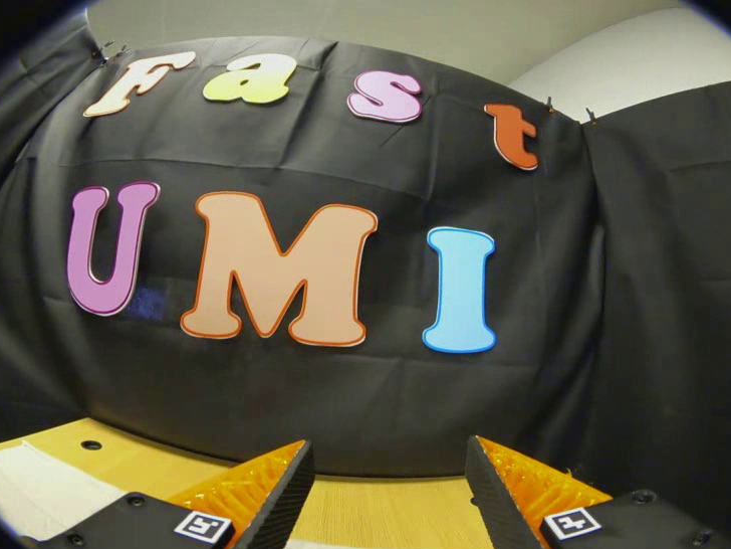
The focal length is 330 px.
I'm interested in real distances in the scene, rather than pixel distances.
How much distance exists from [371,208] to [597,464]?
0.94 meters

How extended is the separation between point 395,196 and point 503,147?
1.354ft

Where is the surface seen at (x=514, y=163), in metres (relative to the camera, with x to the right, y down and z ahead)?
(0.402, -0.360, 0.777)

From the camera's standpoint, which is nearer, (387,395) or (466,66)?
(387,395)

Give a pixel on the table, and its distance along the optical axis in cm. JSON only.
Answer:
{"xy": [369, 515], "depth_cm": 41.2}

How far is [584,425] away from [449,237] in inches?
27.54

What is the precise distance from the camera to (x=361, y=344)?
58.6 centimetres

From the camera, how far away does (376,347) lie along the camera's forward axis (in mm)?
586

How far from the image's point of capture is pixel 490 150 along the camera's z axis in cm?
77.0

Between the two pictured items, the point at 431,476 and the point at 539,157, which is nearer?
the point at 431,476

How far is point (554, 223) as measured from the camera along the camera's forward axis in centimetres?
76.0

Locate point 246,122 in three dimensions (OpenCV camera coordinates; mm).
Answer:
(-277, -401, 630)

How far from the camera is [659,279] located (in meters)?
0.59

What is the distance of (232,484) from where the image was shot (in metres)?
0.09

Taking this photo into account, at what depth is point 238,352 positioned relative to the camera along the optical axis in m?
0.56

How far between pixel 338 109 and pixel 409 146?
0.680 ft

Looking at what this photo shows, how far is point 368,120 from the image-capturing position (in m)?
0.70

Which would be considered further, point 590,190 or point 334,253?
point 590,190
